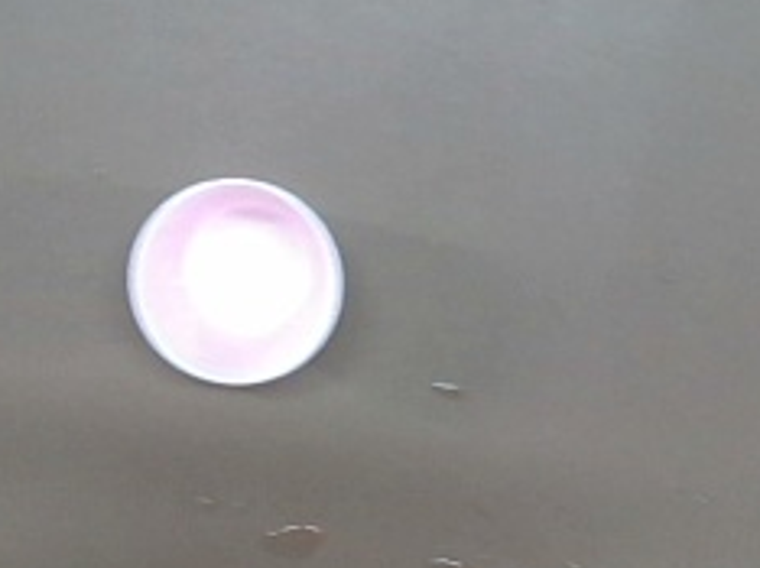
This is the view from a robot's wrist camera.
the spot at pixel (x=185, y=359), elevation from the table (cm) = 2.1
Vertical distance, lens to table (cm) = 54.6
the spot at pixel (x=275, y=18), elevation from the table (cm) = 0.0
